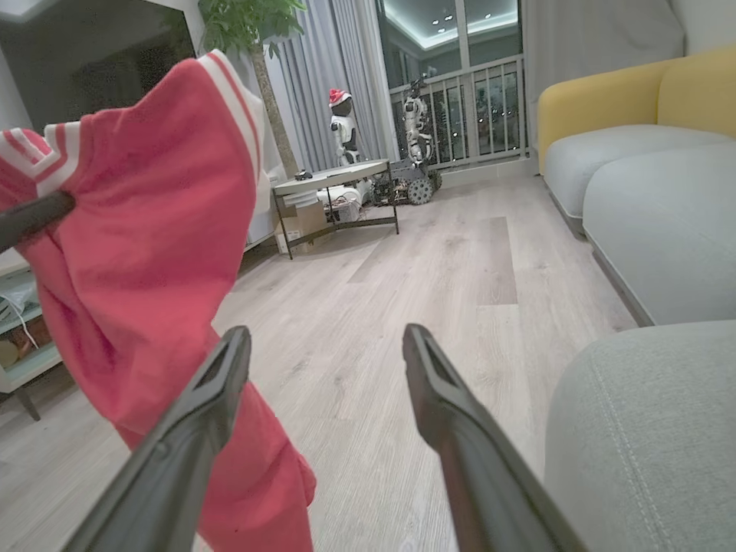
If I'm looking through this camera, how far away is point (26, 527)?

77.2 centimeters

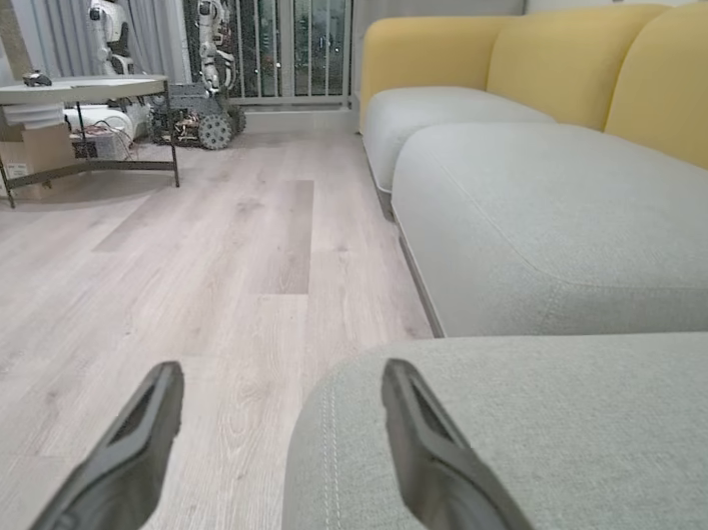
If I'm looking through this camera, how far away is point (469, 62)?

266.4 centimeters

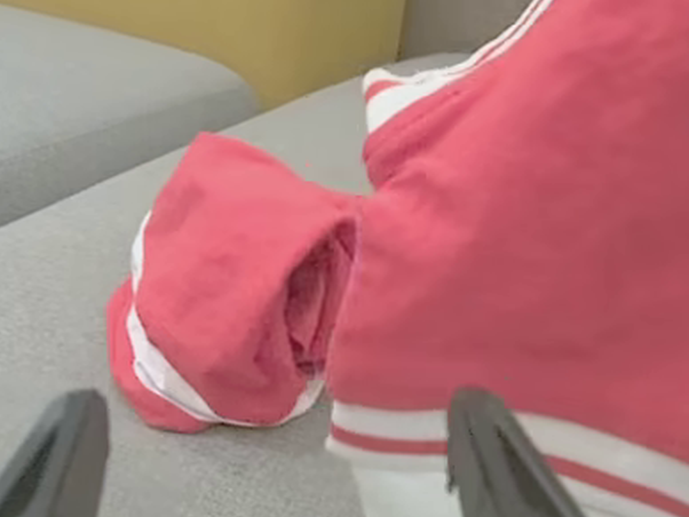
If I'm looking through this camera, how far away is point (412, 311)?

16.9 centimeters

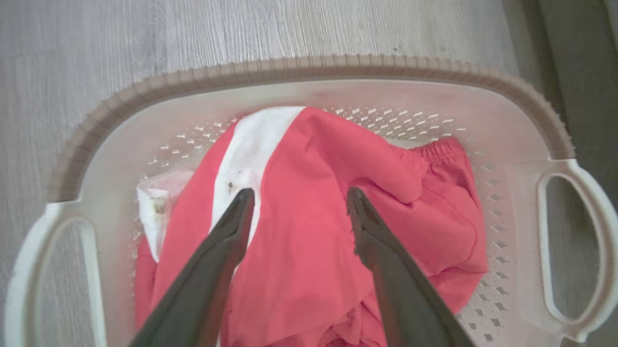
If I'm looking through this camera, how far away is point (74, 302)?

25.2 centimeters

